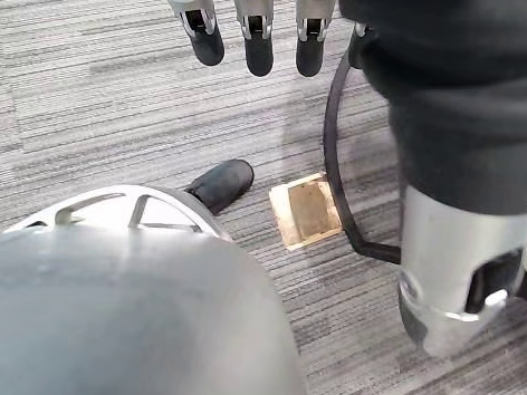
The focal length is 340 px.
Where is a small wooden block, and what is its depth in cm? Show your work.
Position in the image: (307, 210)
Endpoints: (294, 181), (314, 241)
Apparent size = √((314 − 294)² + (241 − 181)²) = 63 px
True size ≈ 11.2 cm
Distance = focal length × true size ÷ apparent size = 340 × 11.2 ÷ 63 = 60.4 cm
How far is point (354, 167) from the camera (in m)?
0.628
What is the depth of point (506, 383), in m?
0.613
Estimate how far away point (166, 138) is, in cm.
57.8
